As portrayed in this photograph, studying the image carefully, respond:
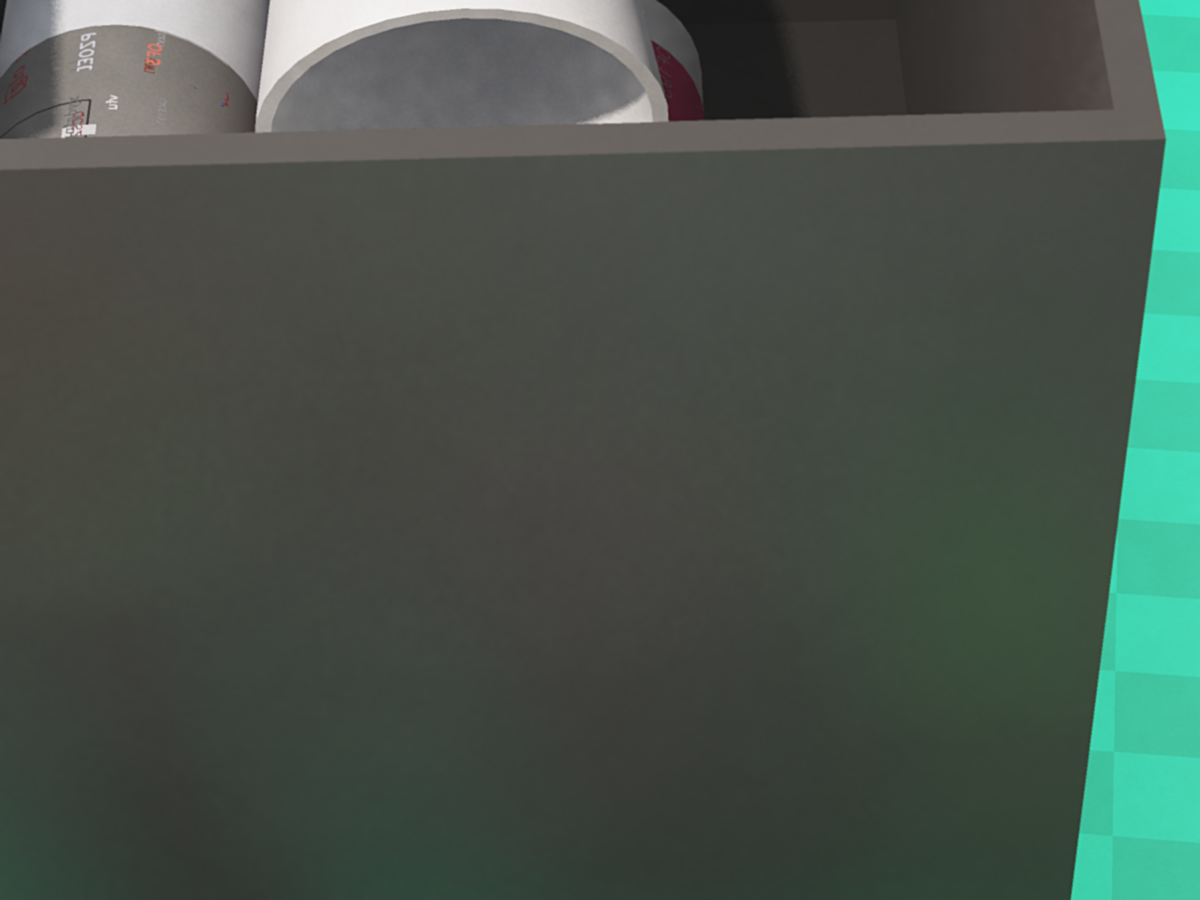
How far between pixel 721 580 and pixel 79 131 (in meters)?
0.237

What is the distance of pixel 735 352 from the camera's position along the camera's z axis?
0.505 metres

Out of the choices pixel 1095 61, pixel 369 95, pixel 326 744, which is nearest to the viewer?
pixel 1095 61

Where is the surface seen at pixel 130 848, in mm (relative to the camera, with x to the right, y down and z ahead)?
(-78, 67, 586)

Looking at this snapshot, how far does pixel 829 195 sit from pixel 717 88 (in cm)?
34.1

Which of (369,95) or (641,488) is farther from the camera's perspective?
(369,95)

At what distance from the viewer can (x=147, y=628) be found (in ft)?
1.791

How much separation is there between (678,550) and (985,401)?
0.178 feet

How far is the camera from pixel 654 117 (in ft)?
2.192

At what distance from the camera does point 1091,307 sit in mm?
499

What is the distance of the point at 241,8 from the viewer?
770 millimetres

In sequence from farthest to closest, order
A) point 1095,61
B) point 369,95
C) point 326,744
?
point 369,95
point 326,744
point 1095,61

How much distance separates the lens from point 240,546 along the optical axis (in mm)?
533

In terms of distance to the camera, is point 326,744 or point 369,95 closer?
point 326,744

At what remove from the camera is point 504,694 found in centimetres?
55.9

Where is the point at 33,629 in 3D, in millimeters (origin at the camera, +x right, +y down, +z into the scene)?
(-88, 28, 546)

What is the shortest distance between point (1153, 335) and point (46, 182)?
0.346 metres

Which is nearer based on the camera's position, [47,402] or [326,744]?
[47,402]

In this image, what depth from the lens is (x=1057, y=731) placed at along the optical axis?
1.862 feet

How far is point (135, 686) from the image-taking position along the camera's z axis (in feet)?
1.823

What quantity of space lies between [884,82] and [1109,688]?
0.186 metres

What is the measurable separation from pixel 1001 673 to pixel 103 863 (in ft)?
0.506

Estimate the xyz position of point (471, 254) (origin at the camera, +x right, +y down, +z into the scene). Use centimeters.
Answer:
(-1.8, -2.7, 49.0)
